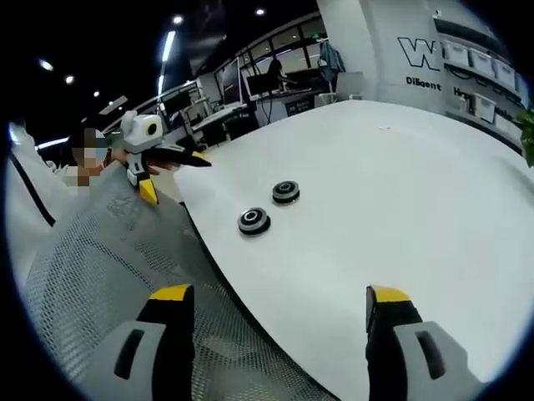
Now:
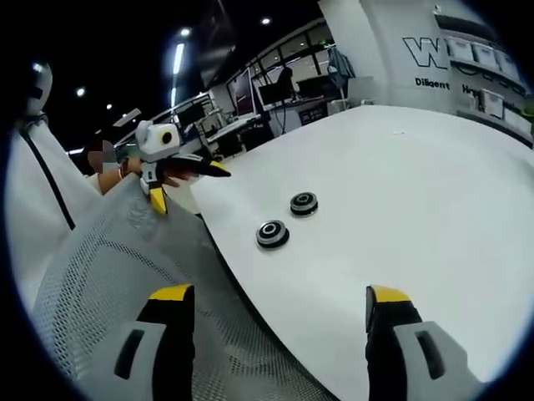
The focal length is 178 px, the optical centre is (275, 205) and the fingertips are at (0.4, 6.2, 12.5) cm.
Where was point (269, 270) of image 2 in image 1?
[251, 258]
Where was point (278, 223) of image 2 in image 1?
[259, 210]
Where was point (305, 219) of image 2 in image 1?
[287, 207]
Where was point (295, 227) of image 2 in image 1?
[277, 215]
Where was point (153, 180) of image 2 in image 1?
[141, 172]
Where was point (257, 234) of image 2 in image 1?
[238, 221]
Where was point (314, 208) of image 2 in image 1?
[296, 196]
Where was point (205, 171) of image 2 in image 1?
[187, 161]
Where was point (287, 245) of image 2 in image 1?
[269, 232]
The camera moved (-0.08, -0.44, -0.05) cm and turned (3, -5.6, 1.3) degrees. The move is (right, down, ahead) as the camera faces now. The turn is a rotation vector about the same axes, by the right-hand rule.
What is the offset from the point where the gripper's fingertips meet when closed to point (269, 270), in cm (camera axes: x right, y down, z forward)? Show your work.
Same point in image 1: (251, 258)
Lens distortion: small
With the camera's turn undone = (251, 258) rotated by (-3, 5.6, -1.3) degrees = (270, 268)
Parallax in y = 268 - 270 = -2 px, too small to triangulate
Estimated depth ≈ 20.7 cm
Right of the camera ≈ -0.7 cm
Down from the camera ≈ 7.9 cm
From the fingertips = (right, down, depth) - fingertips = (-0.7, 7.9, 20.7) - (0.4, 6.2, 12.5) = (-1.1, 1.7, 8.2) cm
Between the fingers? no
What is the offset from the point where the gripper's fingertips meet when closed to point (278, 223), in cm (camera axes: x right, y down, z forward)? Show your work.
Same point in image 1: (259, 210)
Lens distortion: small
With the camera's turn undone = (259, 210) rotated by (-3, 5.6, -1.3) degrees = (277, 219)
Parallax in y = 219 - 223 = -4 px, too small to triangulate
Estimated depth ≈ 24.5 cm
Right of the camera = (x - centre x) × depth / focal length = (278 - 275) × 24.5 / 178 = 0.4 cm
Down from the camera = (y - centre y) × depth / focal length = (223 - 205) × 24.5 / 178 = 2.5 cm
From the fingertips = (right, down, depth) - fingertips = (0.4, 2.5, 24.5) - (0.4, 6.2, 12.5) = (0.0, -3.7, 12.0) cm
Between the fingers? no
